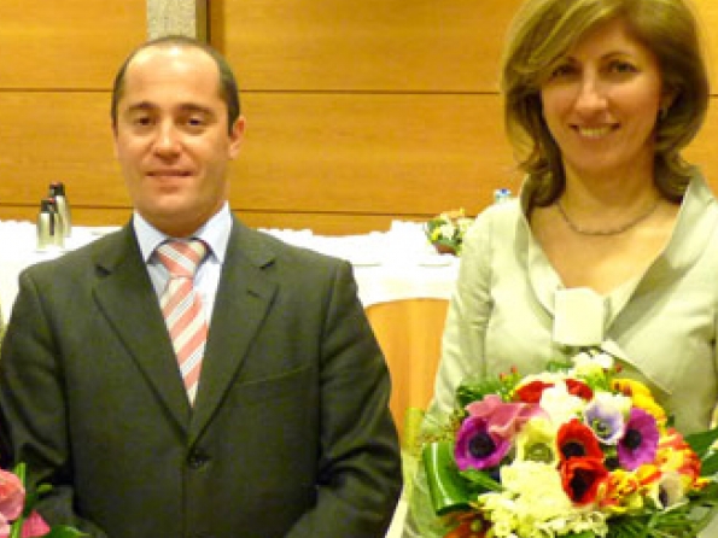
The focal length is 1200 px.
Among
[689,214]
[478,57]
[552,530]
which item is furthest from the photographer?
[478,57]

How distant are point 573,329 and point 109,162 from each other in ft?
22.7

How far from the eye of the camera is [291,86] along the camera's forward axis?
804 centimetres

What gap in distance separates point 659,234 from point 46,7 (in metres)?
7.26

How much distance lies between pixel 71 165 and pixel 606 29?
7072 millimetres

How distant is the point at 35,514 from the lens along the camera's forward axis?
68.2 inches

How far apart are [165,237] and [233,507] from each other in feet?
1.46

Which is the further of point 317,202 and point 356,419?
point 317,202

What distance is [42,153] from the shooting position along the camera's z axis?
8448 mm

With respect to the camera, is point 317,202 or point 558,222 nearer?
point 558,222

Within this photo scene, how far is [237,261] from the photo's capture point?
6.38 ft

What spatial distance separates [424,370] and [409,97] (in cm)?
314

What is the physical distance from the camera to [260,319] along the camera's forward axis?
189cm

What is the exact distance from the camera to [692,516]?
59.1 inches

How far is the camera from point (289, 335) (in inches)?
75.0

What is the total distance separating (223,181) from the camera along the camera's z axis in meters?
1.93

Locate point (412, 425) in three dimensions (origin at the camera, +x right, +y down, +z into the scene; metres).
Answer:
(0.08, 0.24, 1.80)

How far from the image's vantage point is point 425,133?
785 cm

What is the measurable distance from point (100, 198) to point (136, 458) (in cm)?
669

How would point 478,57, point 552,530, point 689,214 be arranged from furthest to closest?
point 478,57 > point 689,214 > point 552,530

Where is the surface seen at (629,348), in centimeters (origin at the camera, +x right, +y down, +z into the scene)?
(39, 11, 172)

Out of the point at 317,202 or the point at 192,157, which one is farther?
the point at 317,202

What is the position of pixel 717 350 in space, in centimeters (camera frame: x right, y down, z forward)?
(52, 12, 173)
